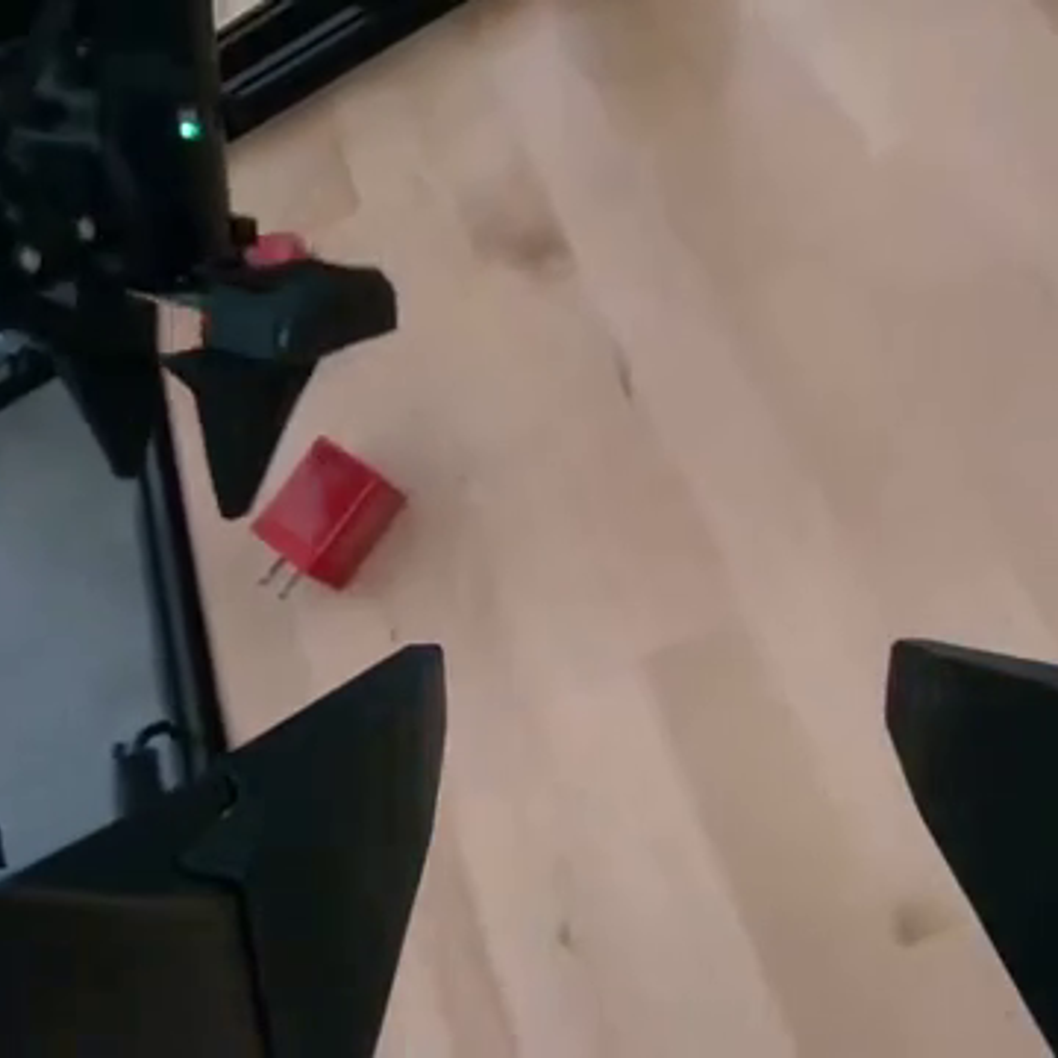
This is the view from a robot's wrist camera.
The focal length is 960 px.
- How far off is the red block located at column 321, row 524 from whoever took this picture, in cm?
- Approx. 42.8cm.
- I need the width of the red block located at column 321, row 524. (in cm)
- Approx. 4.9cm.
